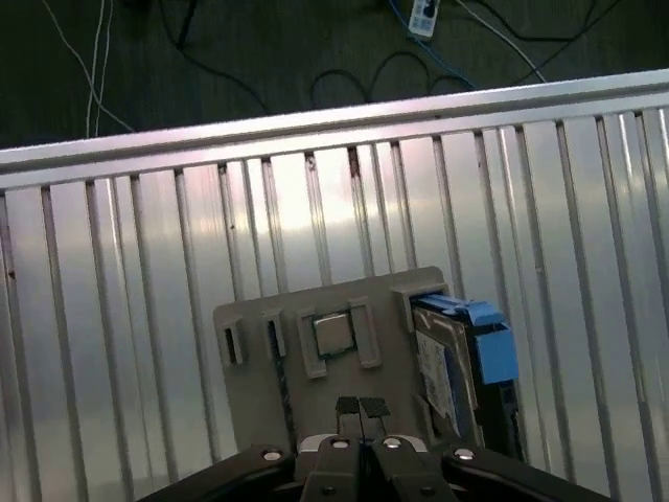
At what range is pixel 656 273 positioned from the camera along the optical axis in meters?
0.389

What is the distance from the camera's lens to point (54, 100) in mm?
1214

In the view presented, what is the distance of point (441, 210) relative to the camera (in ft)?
1.255

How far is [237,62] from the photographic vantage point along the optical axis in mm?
1229

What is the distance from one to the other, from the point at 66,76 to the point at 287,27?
2.216 ft

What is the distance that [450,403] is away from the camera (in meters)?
0.274

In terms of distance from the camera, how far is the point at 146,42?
1.222 metres

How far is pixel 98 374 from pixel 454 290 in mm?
328

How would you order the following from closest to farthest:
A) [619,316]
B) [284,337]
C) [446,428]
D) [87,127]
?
[446,428] < [284,337] < [619,316] < [87,127]

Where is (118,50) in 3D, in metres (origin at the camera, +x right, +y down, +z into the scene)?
(-0.638, -0.615, 1.221)

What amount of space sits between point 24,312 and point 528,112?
49.6 cm

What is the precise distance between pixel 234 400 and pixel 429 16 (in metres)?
1.276

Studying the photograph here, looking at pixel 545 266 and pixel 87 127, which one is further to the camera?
pixel 87 127

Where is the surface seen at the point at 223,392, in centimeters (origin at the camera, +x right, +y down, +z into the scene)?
(-9.8, 12.1, 36.8)

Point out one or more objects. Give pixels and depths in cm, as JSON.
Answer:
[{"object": "disk", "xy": [448, 366], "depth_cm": 26.1}, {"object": "grey holder", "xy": [304, 409], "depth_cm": 36.4}]

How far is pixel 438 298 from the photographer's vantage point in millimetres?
308

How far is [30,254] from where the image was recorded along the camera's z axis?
366 mm

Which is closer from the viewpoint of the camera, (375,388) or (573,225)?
(375,388)
